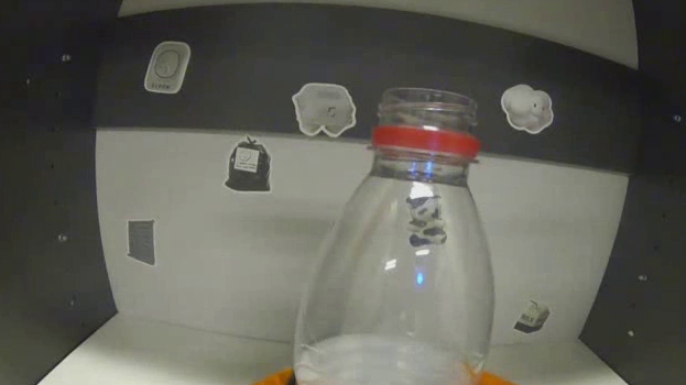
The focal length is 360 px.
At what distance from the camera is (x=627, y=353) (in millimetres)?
208

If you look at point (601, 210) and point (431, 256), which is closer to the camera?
point (431, 256)

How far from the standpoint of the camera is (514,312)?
28.4cm

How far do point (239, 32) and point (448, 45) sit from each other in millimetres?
158

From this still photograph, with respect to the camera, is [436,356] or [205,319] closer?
[436,356]

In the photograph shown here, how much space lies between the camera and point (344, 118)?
0.248m

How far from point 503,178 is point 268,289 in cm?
21.8

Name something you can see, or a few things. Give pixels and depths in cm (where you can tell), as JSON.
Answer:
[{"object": "bottle", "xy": [392, 318], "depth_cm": 8.3}, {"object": "cabinet", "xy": [4, 162]}]

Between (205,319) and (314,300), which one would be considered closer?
(314,300)

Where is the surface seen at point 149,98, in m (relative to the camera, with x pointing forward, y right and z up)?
(0.246, -0.159, 0.086)

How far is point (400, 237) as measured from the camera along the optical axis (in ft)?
0.278

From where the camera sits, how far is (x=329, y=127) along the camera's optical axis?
0.250 metres

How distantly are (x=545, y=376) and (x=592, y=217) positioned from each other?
0.565 ft

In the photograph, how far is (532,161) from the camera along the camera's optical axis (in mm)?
249

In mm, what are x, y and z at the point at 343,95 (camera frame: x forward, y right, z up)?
(244, -1, 79)

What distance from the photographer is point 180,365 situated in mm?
237

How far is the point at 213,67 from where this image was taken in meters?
0.241

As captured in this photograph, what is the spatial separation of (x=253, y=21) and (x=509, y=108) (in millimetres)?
209
